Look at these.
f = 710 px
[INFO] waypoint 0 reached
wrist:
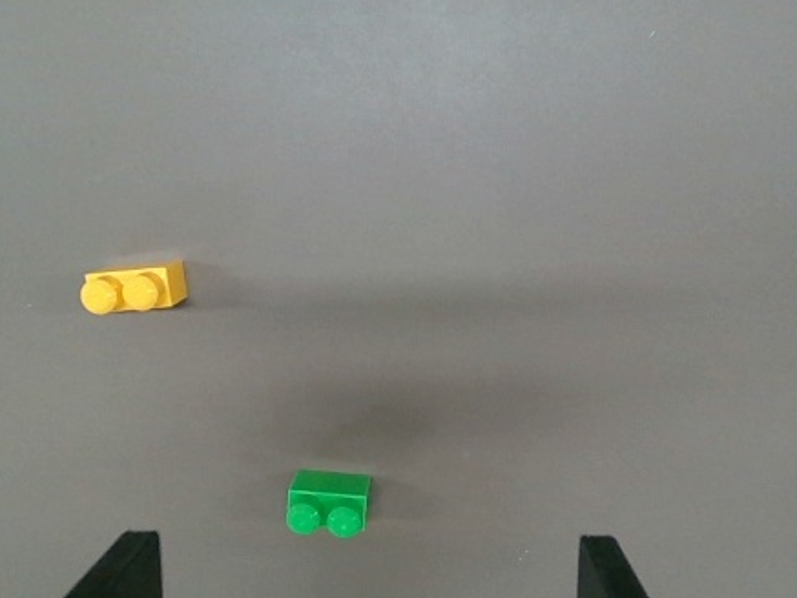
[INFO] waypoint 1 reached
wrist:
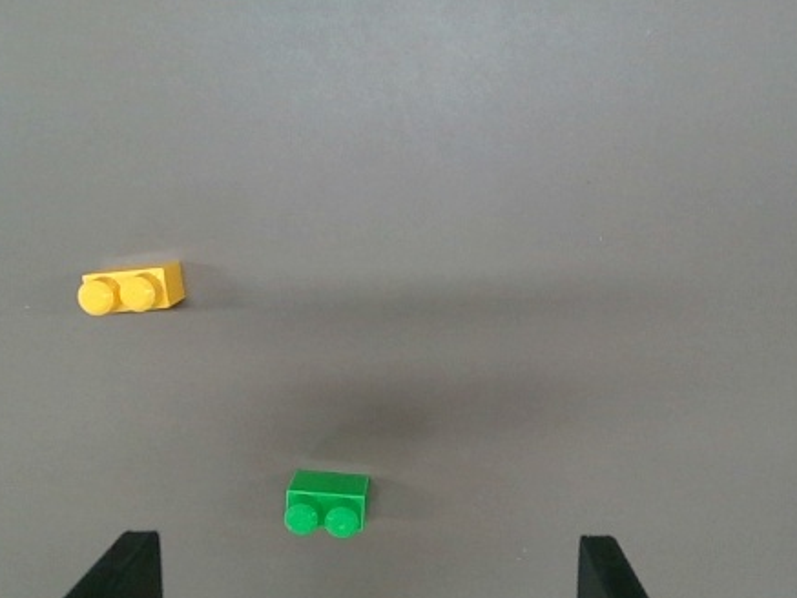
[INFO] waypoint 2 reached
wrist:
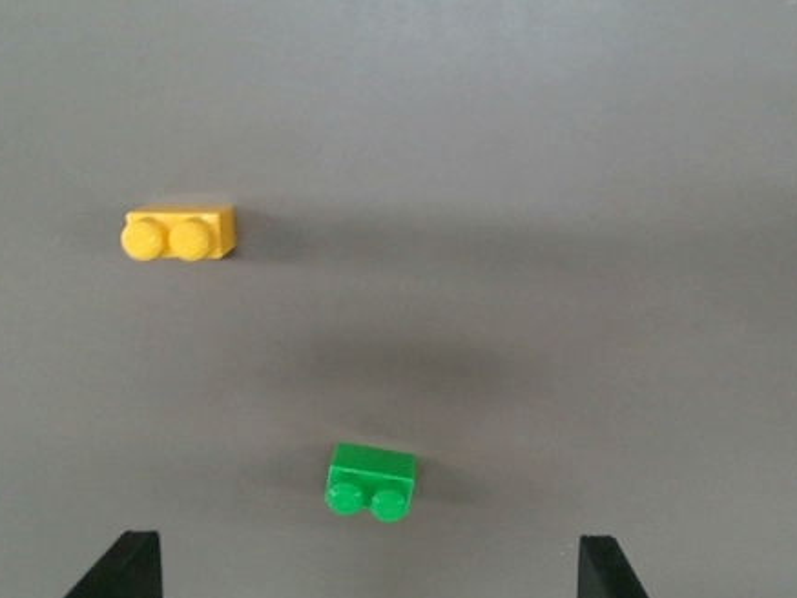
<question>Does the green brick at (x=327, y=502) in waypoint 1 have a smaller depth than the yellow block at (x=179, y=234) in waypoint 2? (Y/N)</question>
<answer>N</answer>
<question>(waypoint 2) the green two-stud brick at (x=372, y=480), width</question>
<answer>around 6.5 centimetres</answer>
